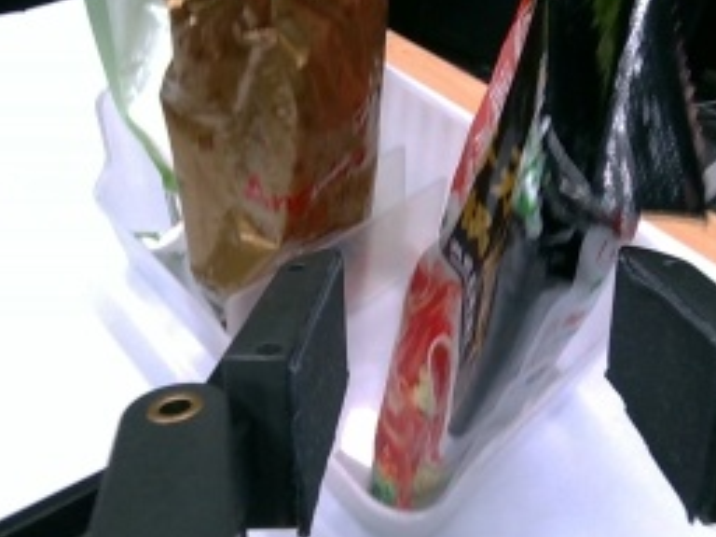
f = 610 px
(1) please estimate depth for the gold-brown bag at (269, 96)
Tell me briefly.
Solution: I'd say 0.194 metres.
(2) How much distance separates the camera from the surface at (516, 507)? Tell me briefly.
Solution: 0.253 metres, roughly.
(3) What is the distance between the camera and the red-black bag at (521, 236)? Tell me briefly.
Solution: About 0.122 metres from the camera.
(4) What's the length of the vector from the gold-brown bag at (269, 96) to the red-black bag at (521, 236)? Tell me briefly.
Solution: Somewhere around 0.106 metres.
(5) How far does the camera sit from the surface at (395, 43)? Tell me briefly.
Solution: Looks like 0.547 metres.
